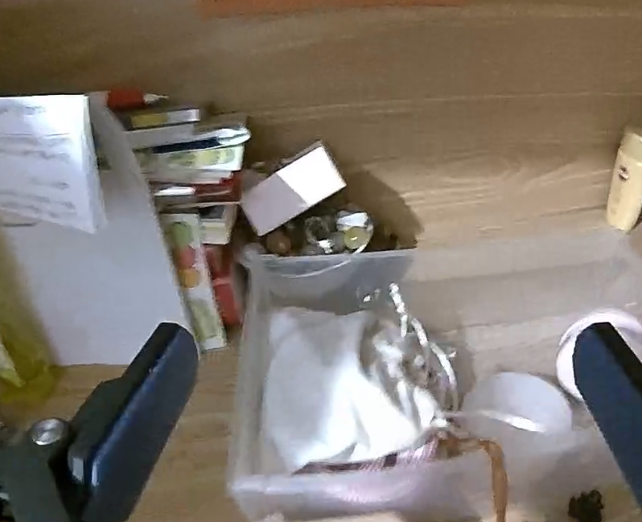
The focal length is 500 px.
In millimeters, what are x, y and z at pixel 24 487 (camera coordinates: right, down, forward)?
(-47, 37, 62)

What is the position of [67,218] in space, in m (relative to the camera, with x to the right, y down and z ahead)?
(-0.130, -0.017, 0.229)

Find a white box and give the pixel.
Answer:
(103, 236)

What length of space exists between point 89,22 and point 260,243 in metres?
0.22

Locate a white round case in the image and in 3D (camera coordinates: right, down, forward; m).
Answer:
(520,407), at (0.108, 0.085, 0.253)

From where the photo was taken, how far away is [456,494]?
0.22 m

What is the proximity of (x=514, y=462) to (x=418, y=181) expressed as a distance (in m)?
0.29

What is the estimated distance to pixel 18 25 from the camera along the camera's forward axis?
0.31 metres

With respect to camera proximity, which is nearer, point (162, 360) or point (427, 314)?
point (162, 360)

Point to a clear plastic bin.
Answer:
(331, 483)

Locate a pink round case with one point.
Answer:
(569, 359)

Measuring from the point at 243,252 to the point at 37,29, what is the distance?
24.6 centimetres

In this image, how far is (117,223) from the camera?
280mm

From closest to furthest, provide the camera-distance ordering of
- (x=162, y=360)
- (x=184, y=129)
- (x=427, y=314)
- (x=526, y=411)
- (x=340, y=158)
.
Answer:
1. (x=162, y=360)
2. (x=526, y=411)
3. (x=184, y=129)
4. (x=427, y=314)
5. (x=340, y=158)

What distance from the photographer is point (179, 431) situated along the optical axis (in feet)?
0.99

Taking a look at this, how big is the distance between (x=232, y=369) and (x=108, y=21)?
275 millimetres

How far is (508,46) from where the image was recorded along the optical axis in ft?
1.18

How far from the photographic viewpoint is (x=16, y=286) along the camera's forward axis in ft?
1.00

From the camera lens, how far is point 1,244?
28.6 centimetres

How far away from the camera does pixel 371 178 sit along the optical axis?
422 mm

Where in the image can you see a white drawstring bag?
[339, 388]

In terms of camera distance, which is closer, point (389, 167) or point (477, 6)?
point (477, 6)

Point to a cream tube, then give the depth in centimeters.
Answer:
[632,178], 39.0 centimeters
